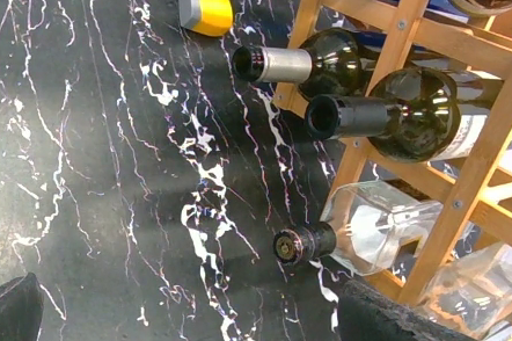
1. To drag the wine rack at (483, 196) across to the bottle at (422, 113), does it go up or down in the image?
up
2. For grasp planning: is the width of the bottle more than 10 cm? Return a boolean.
false
